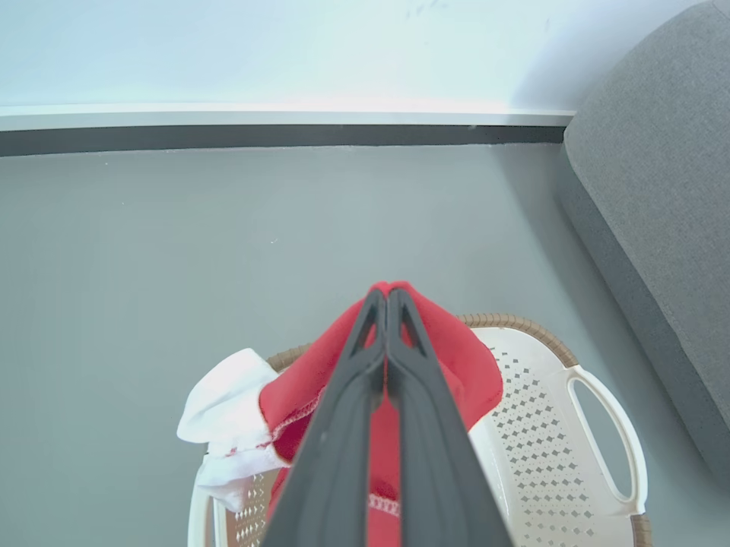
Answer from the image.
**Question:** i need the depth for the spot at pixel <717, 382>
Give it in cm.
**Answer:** 35.0 centimeters.

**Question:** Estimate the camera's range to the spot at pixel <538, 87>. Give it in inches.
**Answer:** 23.2 inches.

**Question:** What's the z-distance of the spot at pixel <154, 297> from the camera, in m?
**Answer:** 0.435 meters.

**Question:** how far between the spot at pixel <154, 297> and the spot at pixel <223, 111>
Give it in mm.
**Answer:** 265 millimeters.

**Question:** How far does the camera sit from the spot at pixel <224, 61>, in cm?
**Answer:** 46.9 centimeters.

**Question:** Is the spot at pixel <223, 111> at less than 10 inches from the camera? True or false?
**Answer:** False.

